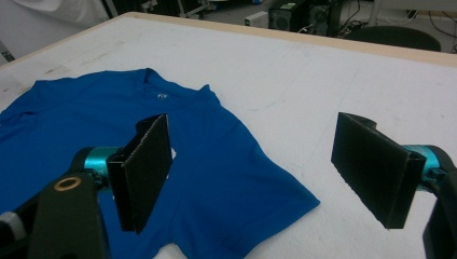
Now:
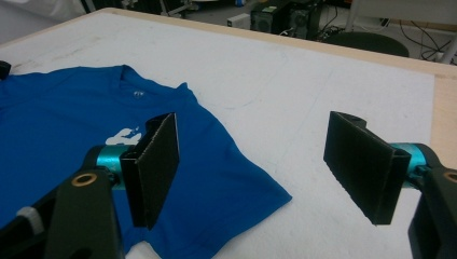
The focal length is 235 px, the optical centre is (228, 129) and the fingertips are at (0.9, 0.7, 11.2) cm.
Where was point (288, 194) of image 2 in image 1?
[316, 199]
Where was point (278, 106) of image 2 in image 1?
[302, 107]
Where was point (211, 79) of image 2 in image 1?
[233, 80]
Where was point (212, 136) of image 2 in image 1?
[236, 138]
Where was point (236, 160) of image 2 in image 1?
[260, 163]
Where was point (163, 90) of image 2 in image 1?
[186, 92]
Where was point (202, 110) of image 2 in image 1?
[225, 112]
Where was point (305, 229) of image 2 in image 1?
[335, 235]
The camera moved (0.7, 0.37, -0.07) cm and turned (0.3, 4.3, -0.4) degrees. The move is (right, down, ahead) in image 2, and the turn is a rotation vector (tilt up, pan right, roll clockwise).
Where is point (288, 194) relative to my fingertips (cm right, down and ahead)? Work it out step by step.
Same point in image 1: (316, 199)
Lens distortion: small
Without the rotation = (316, 199) rotated by (-0.3, -4.3, 0.4) degrees = (296, 199)
Disparity in x = 296 - 288 = 8 px, too small to triangulate
Depth ~ 20.4 cm
Right of the camera = (x - centre x) * depth / focal length = (288 - 228) * 20.4 / 235 = 5.2 cm
Down from the camera = (y - centre y) * depth / focal length = (194 - 129) * 20.4 / 235 = 5.6 cm
From the fingertips = (right, down, depth) - fingertips = (5.2, 5.6, 20.4) - (0.9, 0.7, 11.2) = (4.3, 4.9, 9.2) cm
Between the fingers? no
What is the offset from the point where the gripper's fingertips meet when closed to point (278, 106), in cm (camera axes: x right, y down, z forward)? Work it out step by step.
Same point in image 1: (302, 107)
Lens distortion: small
Without the rotation = (302, 107) rotated by (-0.3, -4.3, 0.4) degrees = (283, 109)
Disparity in x = 283 - 278 = 5 px, too small to triangulate
Depth ~ 29.9 cm
Right of the camera = (x - centre x) * depth / focal length = (278 - 228) * 29.9 / 235 = 6.4 cm
Down from the camera = (y - centre y) * depth / focal length = (106 - 129) * 29.9 / 235 = -2.9 cm
From the fingertips = (right, down, depth) - fingertips = (6.4, -2.9, 29.9) - (0.9, 0.7, 11.2) = (5.5, -3.6, 18.7) cm
Between the fingers? no
